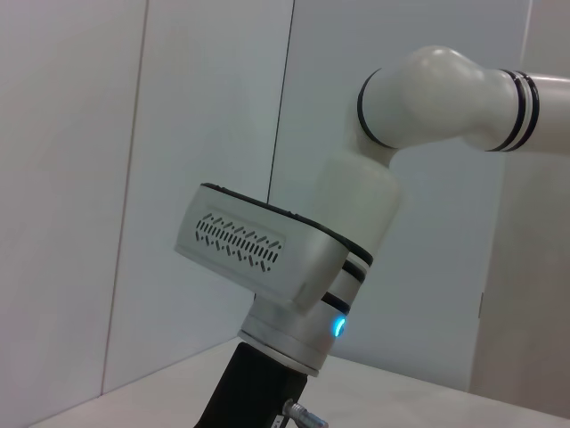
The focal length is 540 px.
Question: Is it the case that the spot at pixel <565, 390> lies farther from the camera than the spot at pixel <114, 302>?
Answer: Yes.

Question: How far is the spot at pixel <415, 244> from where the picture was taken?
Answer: 89.4 centimeters.

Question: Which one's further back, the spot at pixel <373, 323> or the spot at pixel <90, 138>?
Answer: The spot at pixel <373, 323>.

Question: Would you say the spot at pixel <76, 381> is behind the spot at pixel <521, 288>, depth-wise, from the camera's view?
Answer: No.

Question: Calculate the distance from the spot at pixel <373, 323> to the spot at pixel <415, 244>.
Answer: 14.9 centimeters.

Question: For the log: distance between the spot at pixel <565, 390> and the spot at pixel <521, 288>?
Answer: 25.6 centimeters.

